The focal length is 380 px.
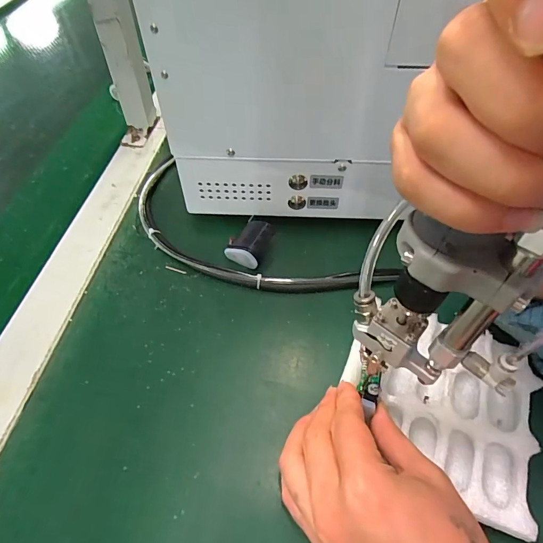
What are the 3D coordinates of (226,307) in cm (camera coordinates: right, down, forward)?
(-4.0, 3.2, 34.1)

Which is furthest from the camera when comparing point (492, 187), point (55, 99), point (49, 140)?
point (55, 99)

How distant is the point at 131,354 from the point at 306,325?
147 mm

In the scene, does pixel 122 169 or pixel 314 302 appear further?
pixel 122 169

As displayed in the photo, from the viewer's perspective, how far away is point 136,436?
27.3 centimetres

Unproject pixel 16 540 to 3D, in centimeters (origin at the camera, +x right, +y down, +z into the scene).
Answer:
(-15.6, 16.4, 23.4)

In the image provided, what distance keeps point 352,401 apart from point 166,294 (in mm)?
194

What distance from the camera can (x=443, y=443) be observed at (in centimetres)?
25.2

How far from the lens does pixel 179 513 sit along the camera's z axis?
0.801 feet

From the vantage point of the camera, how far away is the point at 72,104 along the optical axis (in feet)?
1.922

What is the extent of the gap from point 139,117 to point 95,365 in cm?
33.4

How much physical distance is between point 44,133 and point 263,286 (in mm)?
416

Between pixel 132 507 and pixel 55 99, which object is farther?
pixel 55 99

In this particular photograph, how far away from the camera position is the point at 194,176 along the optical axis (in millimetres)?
359

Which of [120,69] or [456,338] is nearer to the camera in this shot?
[456,338]

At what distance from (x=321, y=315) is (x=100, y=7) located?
1.289ft

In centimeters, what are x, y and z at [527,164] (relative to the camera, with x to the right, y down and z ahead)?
(7.1, -3.0, 10.6)

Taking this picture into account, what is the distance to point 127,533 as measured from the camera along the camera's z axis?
0.238 meters

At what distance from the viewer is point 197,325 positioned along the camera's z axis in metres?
0.330

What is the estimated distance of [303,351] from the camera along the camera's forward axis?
0.315 m

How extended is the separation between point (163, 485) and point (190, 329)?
0.118 meters

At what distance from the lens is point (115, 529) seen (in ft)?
0.784

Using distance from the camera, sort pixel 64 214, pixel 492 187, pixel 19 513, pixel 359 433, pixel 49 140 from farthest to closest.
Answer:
pixel 49 140 → pixel 64 214 → pixel 19 513 → pixel 359 433 → pixel 492 187
